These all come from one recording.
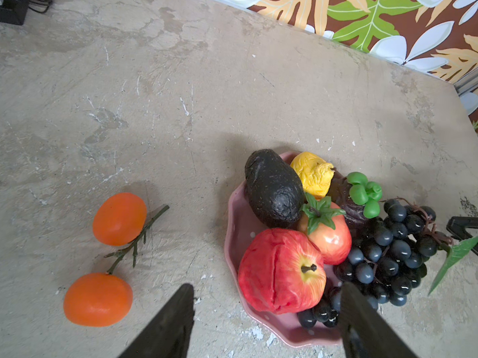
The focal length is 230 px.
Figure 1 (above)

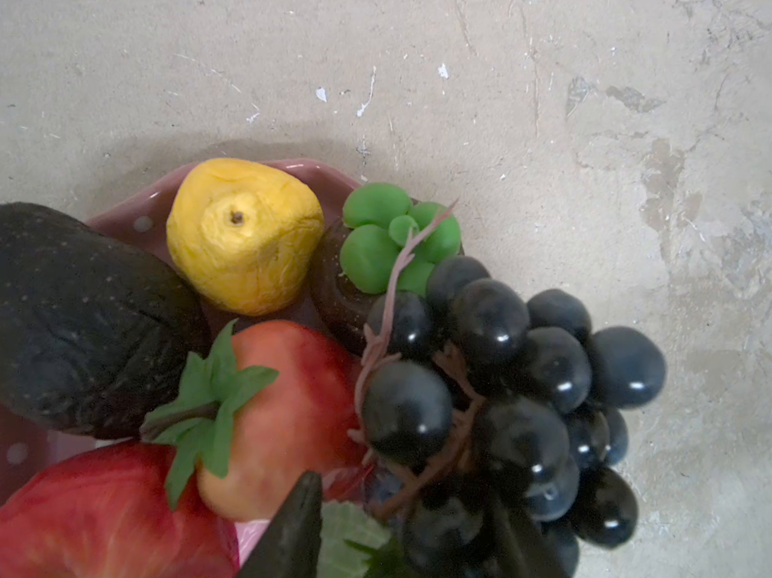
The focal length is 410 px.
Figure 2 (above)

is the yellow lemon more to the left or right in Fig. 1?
right
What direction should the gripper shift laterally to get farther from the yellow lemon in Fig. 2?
right
